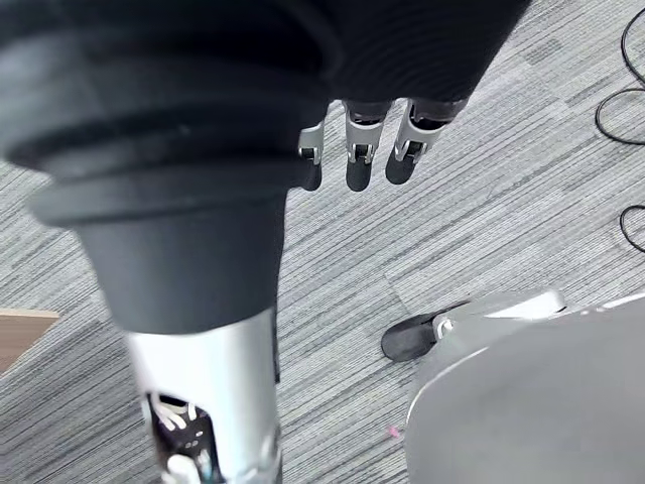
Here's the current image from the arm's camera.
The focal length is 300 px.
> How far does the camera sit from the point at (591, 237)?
It's about 55.7 centimetres away.
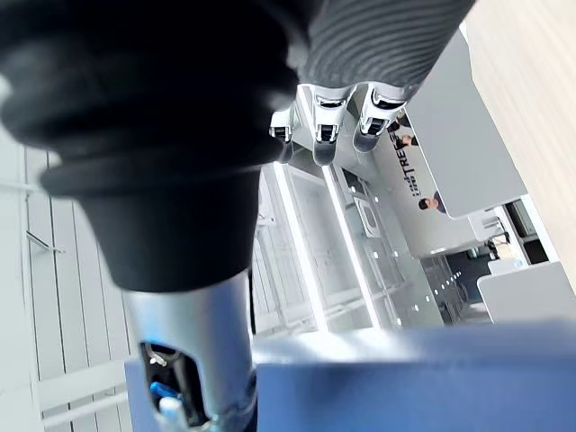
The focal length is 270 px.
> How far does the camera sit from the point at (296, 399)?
It's about 13.0 centimetres away.
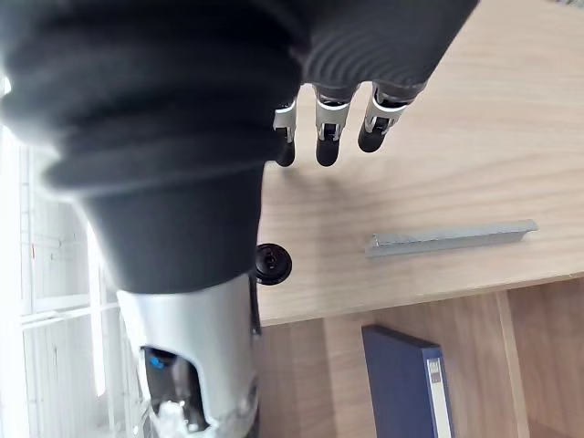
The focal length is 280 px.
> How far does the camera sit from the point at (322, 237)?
It's about 20.3 centimetres away.
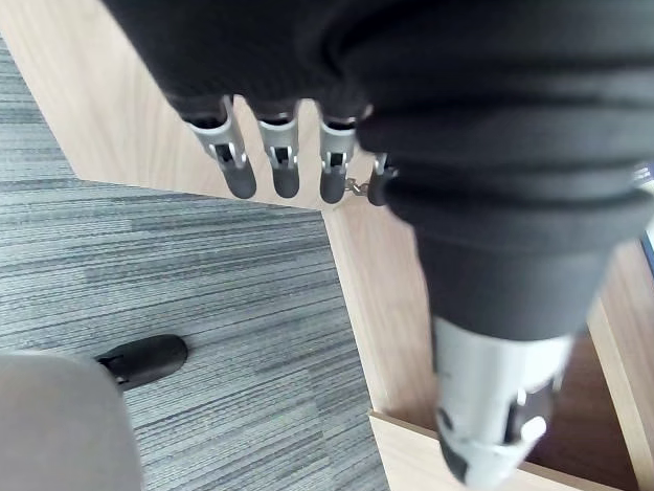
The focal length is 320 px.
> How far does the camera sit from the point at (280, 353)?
It's about 58.3 centimetres away.
